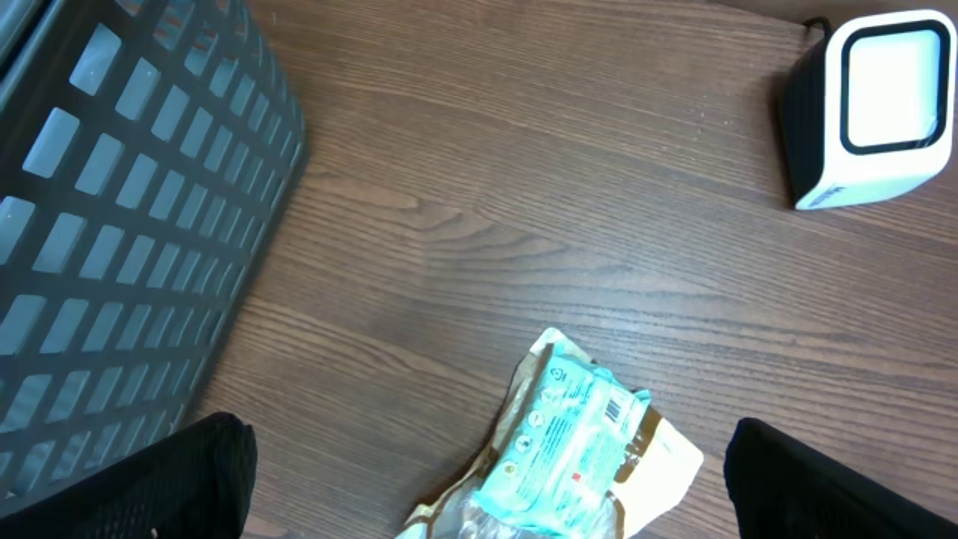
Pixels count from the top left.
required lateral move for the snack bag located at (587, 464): Right.
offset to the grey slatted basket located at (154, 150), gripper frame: Left by 15.7 centimeters, up by 2.2 centimeters, forward by 16.3 centimeters.
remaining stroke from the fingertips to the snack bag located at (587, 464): 17.1 centimeters.
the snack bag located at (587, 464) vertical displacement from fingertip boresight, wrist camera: Down by 19.4 centimeters.
